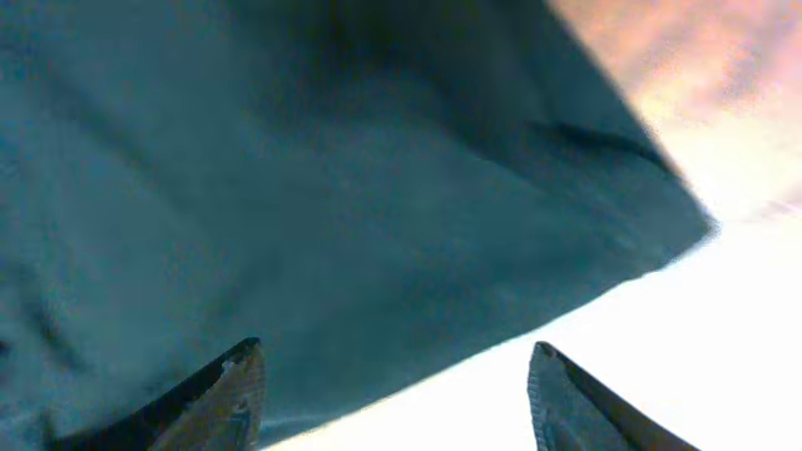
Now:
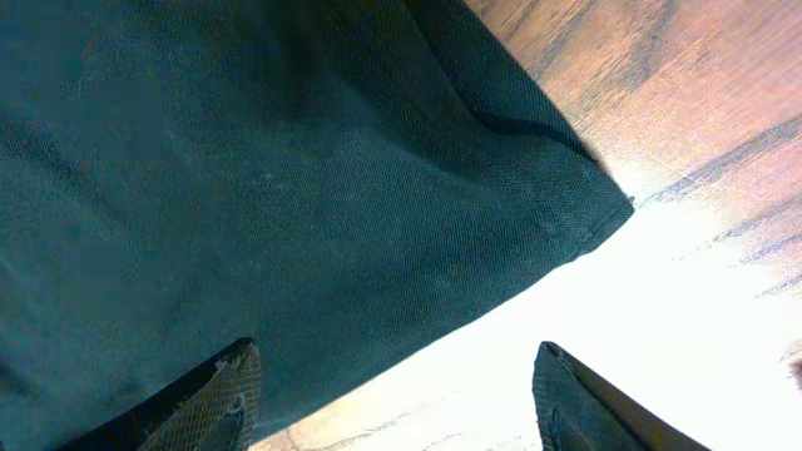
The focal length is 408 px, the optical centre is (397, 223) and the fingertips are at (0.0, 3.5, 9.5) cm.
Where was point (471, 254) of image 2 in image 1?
[540, 266]
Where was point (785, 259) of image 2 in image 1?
out of view
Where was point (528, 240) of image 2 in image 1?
[601, 254]
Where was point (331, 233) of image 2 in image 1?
[398, 236]
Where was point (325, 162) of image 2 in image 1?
[397, 163]
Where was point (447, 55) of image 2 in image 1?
[533, 63]
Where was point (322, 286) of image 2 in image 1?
[384, 288]
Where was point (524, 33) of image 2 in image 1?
[616, 44]
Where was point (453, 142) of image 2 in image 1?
[530, 150]
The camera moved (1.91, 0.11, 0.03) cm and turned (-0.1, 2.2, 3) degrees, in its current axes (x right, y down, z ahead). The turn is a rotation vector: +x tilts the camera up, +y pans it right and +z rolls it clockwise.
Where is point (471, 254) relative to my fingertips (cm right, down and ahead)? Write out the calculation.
In image 1: (540, 266)
Lens distortion: small
Without the rotation = (540, 266) rotated by (0.1, -2.2, -3) degrees = (525, 258)
Parallax in x = 525 - 471 = 54 px
Pixels from centre = 525 - 397 = 128 px
Depth = (focal length × move right - pixels from centre × move ahead) / parallax = (408 × 1.91 - 128 × 0.03) / 54 = (779.28 - 3.84) / 54 = 775.44 / 54 = 14.4 cm
Right of the camera = (x - centre x) × depth / focal length = (471 - 397) × 14.4 / 408 = 2.6 cm
Down from the camera = (y - centre y) × depth / focal length = (254 - 223) × 14.4 / 408 = 1.1 cm
Offset = (right, down, depth) - fingertips = (2.6, 1.1, 14.4) - (0.0, 3.5, 9.5) = (2.6, -2.4, 4.9) cm
Between the fingers? no
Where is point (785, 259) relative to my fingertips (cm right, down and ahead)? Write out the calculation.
In image 1: out of view, so can't triangulate
Depth by eye ≈ 13.2 cm
Right of the camera ≈ 12.7 cm
Down from the camera ≈ 1.2 cm
Offset = (right, down, depth) - fingertips = (12.7, 1.2, 13.2) - (0.0, 3.5, 9.5) = (12.7, -2.3, 3.7) cm
Between the fingers? no
